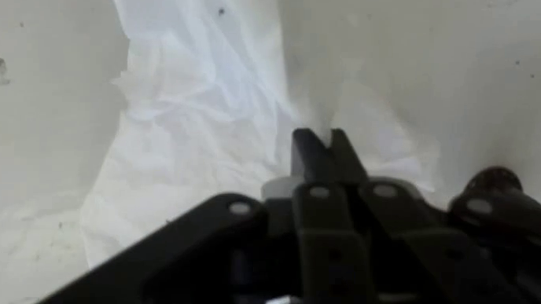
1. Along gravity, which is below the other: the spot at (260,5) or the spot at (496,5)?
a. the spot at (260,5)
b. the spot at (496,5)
b. the spot at (496,5)
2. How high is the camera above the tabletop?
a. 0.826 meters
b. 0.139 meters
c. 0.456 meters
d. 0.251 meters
d. 0.251 meters
